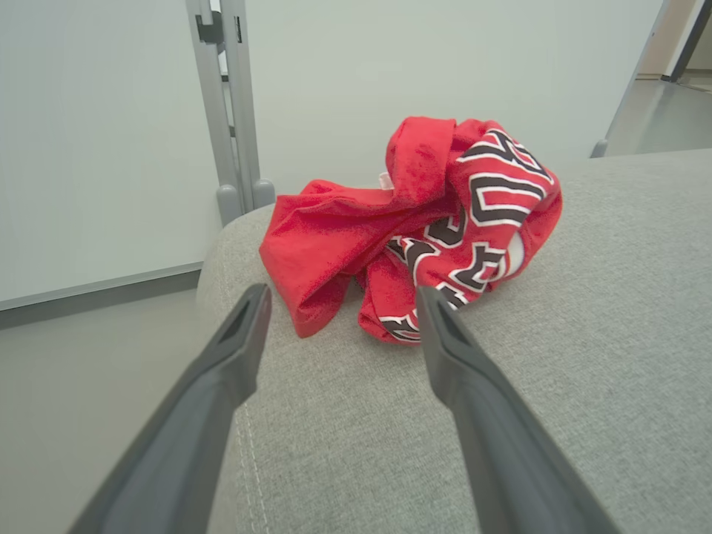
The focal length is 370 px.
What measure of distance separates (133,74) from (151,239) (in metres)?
0.28

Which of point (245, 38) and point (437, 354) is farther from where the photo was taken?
point (245, 38)

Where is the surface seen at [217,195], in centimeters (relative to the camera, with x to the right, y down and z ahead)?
(-25.9, -13.3, 66.3)

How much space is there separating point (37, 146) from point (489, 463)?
0.70 meters

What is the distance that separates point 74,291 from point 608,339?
0.81m

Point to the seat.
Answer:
[635,356]

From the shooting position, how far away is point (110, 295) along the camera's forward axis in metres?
0.73

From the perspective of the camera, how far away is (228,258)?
13.22 inches

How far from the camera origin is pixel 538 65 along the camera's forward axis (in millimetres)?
788

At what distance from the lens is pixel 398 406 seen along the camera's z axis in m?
0.20

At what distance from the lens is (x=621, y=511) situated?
160 millimetres

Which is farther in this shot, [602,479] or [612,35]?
[612,35]

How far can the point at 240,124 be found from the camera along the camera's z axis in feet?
2.01

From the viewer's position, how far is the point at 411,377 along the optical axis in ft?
0.70

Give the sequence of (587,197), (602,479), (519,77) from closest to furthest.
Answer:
(602,479)
(587,197)
(519,77)

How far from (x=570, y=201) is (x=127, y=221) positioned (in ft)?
2.20

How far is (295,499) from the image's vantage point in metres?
0.18

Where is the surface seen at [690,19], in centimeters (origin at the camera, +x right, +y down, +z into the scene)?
(255.7, -188.9, 277.3)
